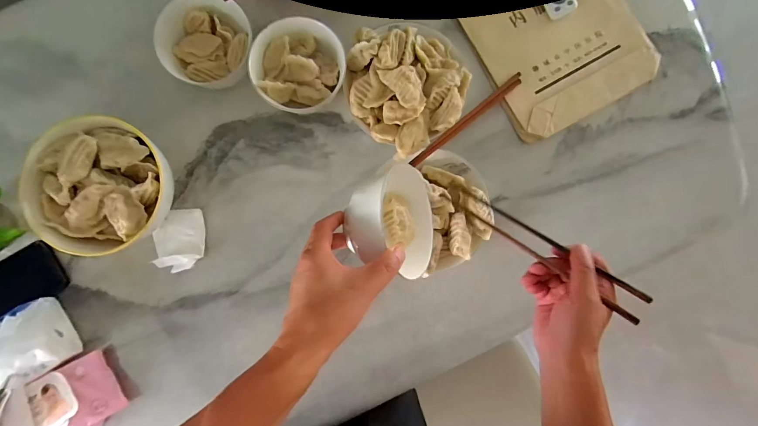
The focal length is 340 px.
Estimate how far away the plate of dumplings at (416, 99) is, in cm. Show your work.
Edge pixels: (403, 23), (403, 158)
Actual size ≈ 19.0 cm
Size in pixels = 158 − 23 = 135 px
Distance from the camera = focal length × actual size ÷ size in pixels = 340 × 19.0 ÷ 135 = 47.9 cm
